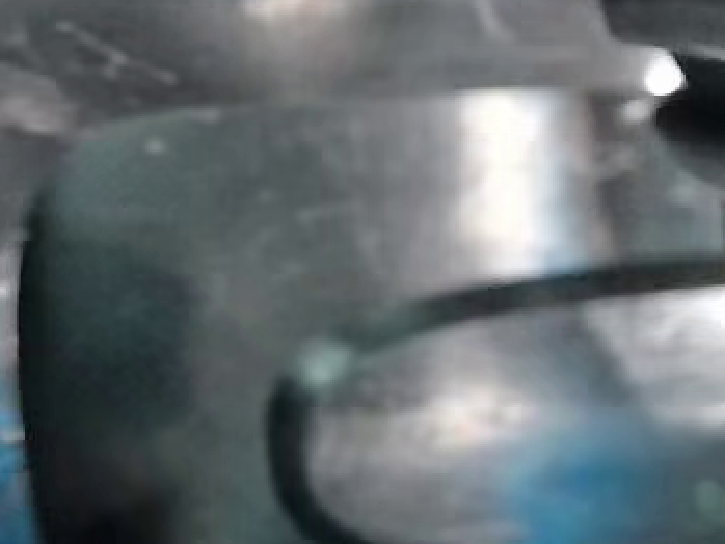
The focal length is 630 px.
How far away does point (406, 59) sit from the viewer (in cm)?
11.1

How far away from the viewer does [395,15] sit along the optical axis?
0.105 m

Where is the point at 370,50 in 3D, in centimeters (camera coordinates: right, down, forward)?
(0.2, -3.9, 11.0)

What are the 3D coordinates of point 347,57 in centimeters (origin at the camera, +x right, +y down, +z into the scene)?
(-0.2, -3.8, 11.1)

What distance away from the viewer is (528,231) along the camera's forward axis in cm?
13.8

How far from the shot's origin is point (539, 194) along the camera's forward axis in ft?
0.448

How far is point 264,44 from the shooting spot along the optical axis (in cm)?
11.2

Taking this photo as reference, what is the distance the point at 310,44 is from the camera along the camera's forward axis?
0.111m

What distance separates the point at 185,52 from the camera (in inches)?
4.58

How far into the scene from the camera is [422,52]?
11.0 centimetres

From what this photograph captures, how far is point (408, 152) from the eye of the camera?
140 mm
